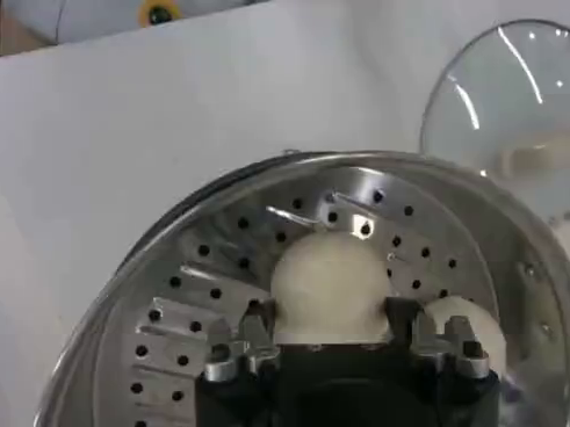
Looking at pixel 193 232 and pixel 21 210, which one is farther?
pixel 21 210

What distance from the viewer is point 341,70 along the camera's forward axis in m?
0.38

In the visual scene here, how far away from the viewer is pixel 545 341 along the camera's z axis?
230 mm

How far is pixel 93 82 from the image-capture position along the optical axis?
1.131 ft

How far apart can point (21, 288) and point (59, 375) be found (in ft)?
0.80

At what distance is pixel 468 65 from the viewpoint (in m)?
0.41

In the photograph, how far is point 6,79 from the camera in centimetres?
33.2

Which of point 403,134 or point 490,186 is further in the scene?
point 403,134

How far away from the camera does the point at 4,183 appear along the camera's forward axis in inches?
13.34

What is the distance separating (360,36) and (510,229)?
26.1 cm

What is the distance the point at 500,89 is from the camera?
1.370 ft

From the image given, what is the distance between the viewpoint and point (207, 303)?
0.767 feet

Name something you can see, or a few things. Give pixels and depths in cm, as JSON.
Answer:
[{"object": "bao", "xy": [331, 288], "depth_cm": 18.8}, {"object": "perforated tray", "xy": [192, 313], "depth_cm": 23.3}]

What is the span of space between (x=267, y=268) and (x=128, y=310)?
83 millimetres

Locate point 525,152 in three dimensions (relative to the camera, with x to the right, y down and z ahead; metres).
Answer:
(0.260, -0.066, 0.388)

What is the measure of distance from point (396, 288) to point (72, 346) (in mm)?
195

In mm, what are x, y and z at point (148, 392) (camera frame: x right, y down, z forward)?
(-83, 109, 234)

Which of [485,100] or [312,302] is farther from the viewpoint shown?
[485,100]
